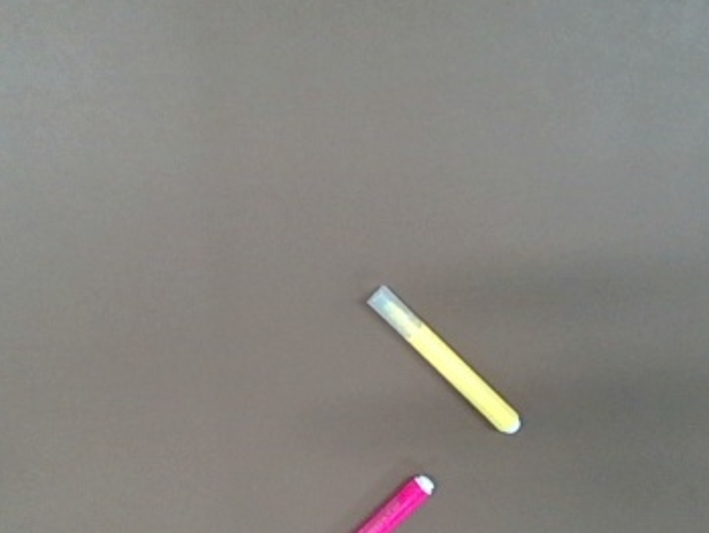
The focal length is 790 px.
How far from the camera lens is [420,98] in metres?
0.492

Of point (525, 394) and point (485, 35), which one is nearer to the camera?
point (485, 35)

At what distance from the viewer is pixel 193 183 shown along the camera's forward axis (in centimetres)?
48.2

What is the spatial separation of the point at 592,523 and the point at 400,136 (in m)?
0.300

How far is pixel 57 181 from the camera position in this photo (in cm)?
47.1

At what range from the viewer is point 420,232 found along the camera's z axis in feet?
1.656

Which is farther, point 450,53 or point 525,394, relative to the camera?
point 525,394

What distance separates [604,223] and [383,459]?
0.683 feet

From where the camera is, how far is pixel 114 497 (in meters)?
0.507

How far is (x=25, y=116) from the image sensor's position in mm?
463

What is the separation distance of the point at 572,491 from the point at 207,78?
36.6 cm

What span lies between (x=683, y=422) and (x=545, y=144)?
0.701 ft

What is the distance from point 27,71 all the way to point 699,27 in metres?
0.404

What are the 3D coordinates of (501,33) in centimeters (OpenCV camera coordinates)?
(8.6, -13.8, 49.2)

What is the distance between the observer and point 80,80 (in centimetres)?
46.4

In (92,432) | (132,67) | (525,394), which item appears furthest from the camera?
(525,394)

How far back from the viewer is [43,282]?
18.87 inches

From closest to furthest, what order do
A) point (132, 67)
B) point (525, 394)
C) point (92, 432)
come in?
point (132, 67) < point (92, 432) < point (525, 394)

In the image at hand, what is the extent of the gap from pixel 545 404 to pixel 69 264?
325mm

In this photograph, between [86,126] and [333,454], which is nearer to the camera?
[86,126]

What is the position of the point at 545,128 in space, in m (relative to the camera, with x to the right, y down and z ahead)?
(0.116, -0.083, 0.504)

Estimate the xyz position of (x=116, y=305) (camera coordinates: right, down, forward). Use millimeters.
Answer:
(-152, 24, 488)

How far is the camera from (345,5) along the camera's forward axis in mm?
477
